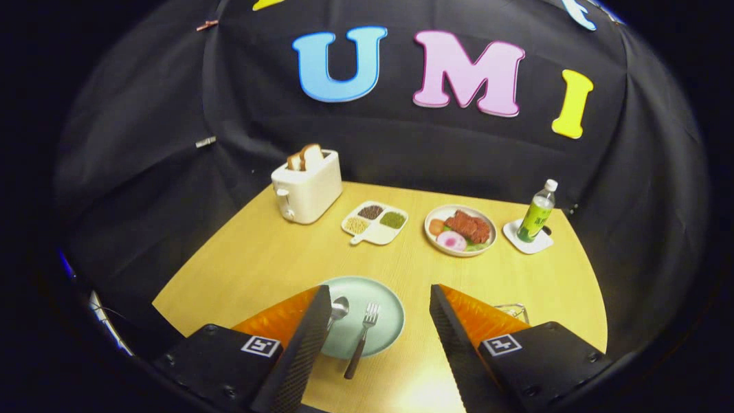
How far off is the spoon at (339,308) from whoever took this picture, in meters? 0.383m.
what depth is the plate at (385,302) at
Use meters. 0.395m.
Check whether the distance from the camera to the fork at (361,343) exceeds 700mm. No.
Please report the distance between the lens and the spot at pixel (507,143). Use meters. 0.602m.
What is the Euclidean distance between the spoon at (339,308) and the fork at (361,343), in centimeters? 9.4cm.
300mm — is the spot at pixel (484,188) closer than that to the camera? No.
